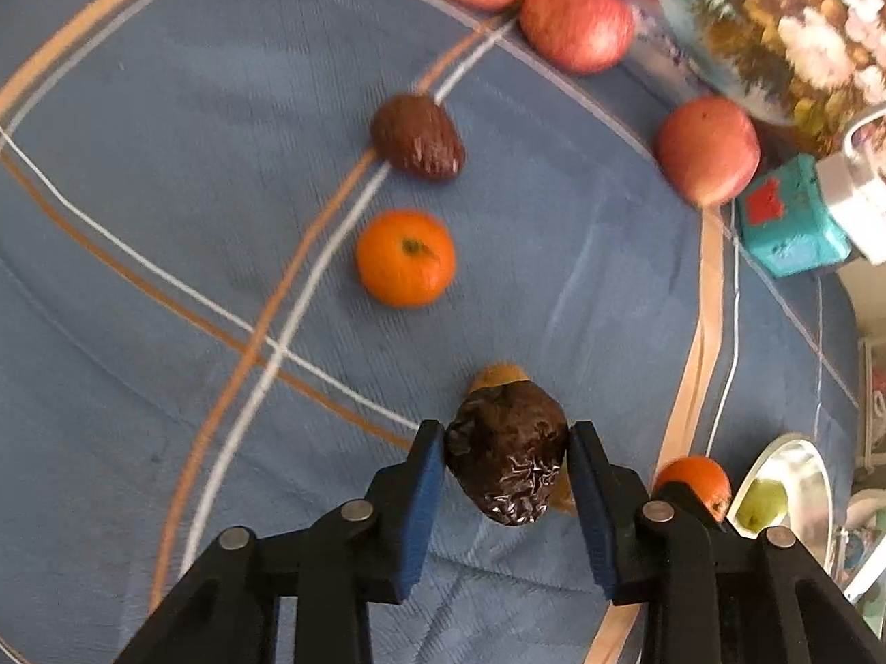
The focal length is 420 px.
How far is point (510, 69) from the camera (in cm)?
21.4
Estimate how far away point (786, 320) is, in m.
0.32
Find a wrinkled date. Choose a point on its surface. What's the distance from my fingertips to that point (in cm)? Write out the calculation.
Where the fingertips would meet: at (499, 428), depth ≈ 13.1 cm
Wrinkled date: at (507, 455), depth ≈ 11.0 cm
Ahead = object depth − fingertip depth = 11.0 − 13.1 = -2.1 cm
Right of the fingertips ≈ 0.2 cm
Down from the fingertips ≈ 0.2 cm
Straight-line distance = √(ahead² + right² + down²) = √((-2.1)² + 0.2² + 0.2²) = 2.1 cm
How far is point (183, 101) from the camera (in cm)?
12.6
